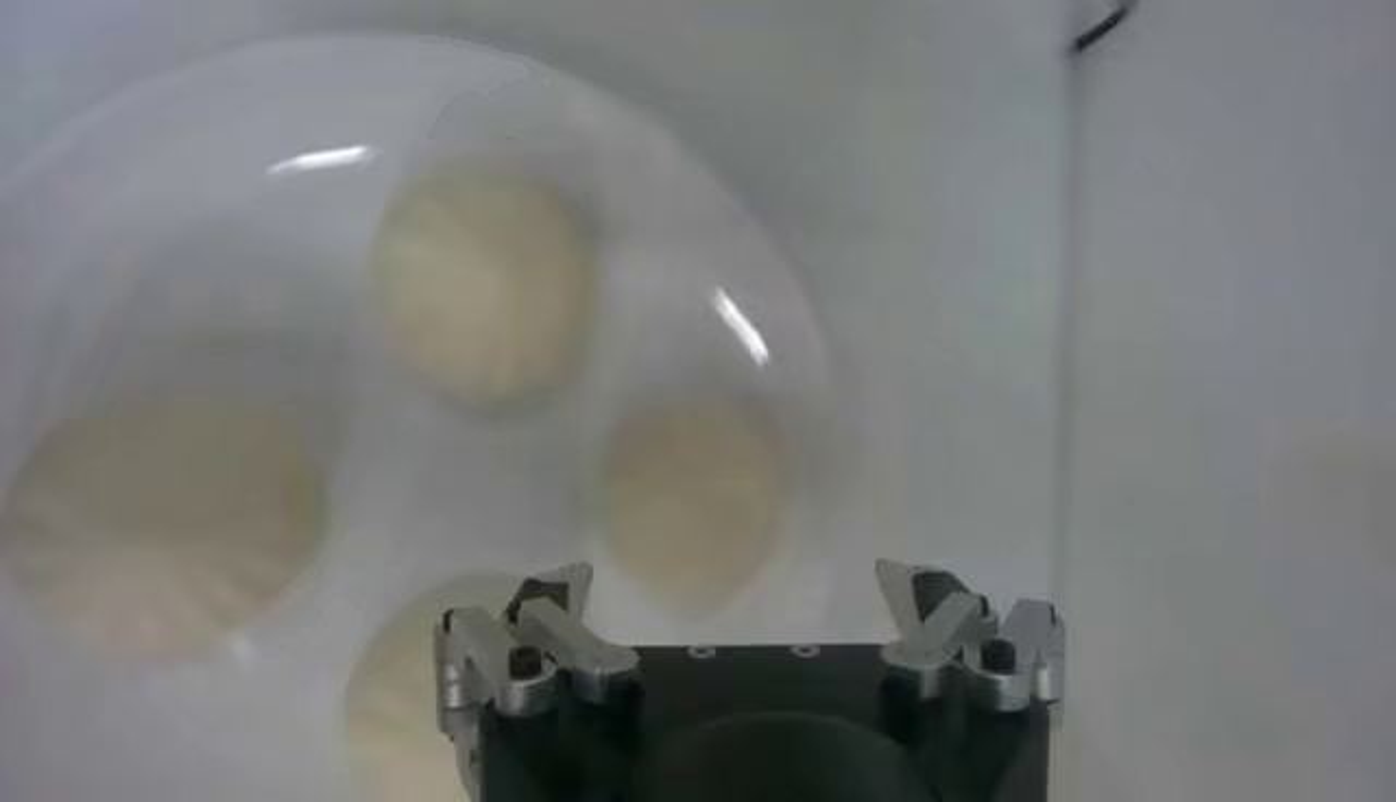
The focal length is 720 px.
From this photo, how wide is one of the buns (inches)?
3.4 inches.
